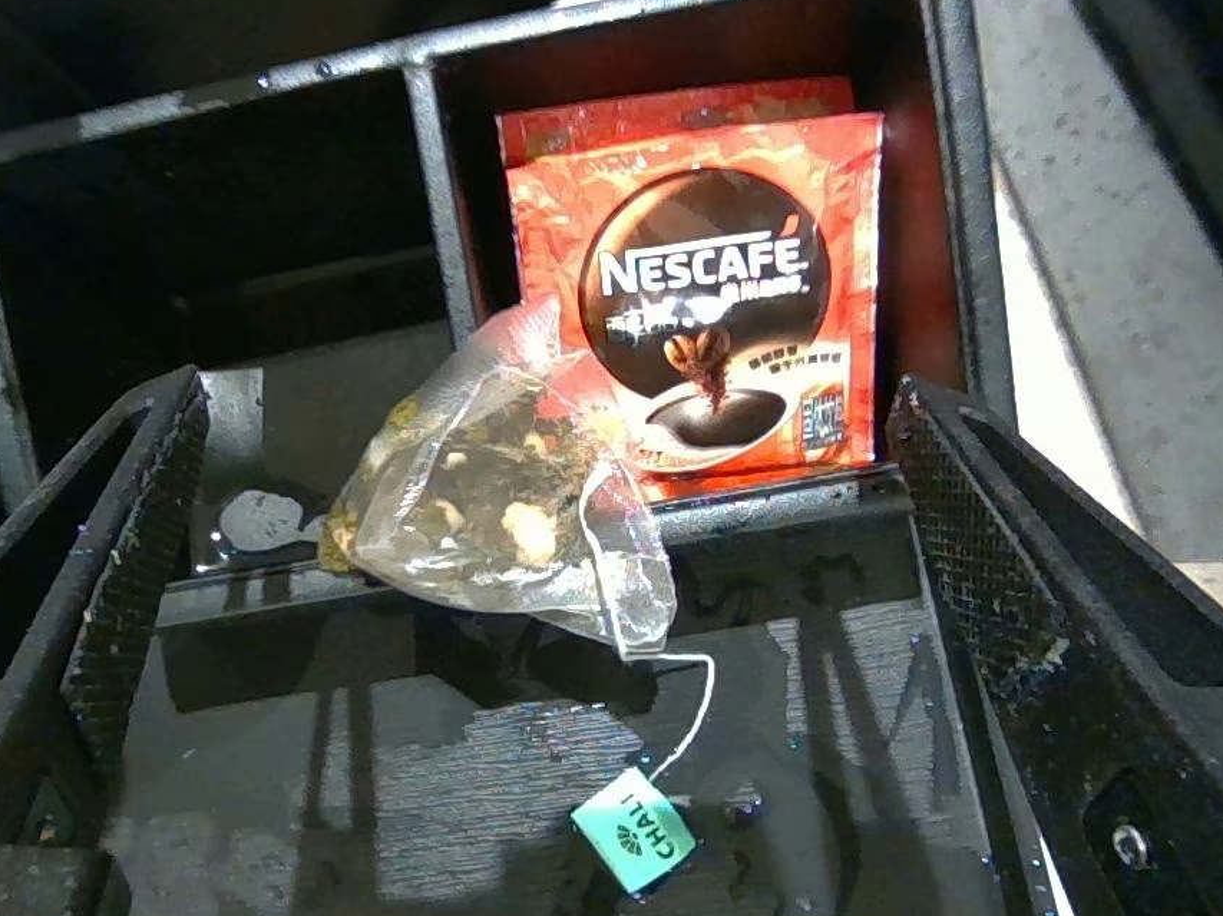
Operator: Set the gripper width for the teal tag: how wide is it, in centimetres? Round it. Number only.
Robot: 2
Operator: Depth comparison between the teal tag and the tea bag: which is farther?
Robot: teal tag
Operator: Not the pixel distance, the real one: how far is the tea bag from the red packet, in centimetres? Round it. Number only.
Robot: 6
